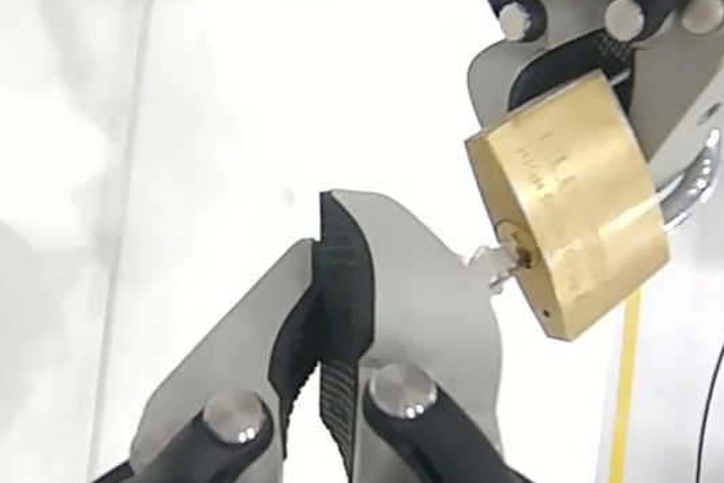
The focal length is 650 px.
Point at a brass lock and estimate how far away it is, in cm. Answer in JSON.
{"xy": [563, 180], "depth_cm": 12.8}
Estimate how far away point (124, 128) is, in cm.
25.7
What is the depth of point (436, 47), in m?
0.35
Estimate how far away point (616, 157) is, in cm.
12.9
